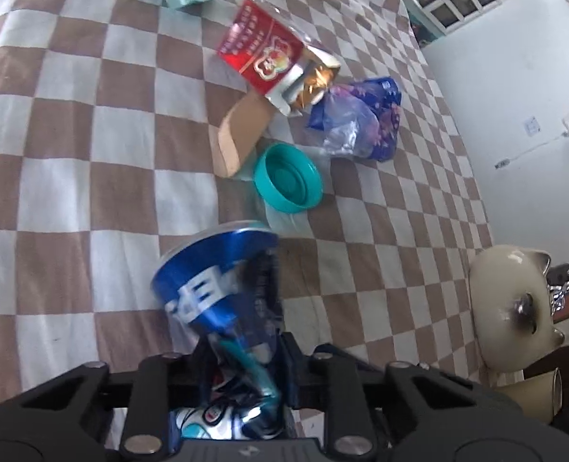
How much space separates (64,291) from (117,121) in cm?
10.1

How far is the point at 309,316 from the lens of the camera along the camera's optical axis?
22.6 centimetres

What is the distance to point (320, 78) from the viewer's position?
0.24m

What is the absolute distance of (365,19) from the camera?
0.50 meters

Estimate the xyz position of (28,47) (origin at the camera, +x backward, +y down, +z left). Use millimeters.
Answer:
(-154, -117, 150)

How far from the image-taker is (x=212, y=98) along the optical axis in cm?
23.3

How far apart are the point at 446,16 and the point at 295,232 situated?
48.34 inches

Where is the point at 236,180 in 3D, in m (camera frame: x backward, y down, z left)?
(-0.222, -0.032, 0.030)

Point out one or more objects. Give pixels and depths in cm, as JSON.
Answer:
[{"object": "red snack packet", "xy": [273, 52], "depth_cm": 23.2}, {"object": "teal lid", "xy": [287, 177], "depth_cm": 24.6}, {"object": "blue drink can", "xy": [220, 286], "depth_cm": 11.4}, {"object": "blue-purple plastic bag", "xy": [358, 120], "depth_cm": 24.4}]

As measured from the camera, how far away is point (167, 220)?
0.598ft

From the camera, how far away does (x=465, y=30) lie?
1.04 m

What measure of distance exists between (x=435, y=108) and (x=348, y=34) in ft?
0.71

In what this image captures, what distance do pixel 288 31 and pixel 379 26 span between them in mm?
415

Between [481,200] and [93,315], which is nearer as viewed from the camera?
[93,315]

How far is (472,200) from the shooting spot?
51.9 cm

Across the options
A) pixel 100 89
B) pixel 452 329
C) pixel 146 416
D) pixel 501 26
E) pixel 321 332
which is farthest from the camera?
pixel 501 26

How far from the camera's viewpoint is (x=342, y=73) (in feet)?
1.22

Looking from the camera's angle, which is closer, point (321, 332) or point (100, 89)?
point (100, 89)
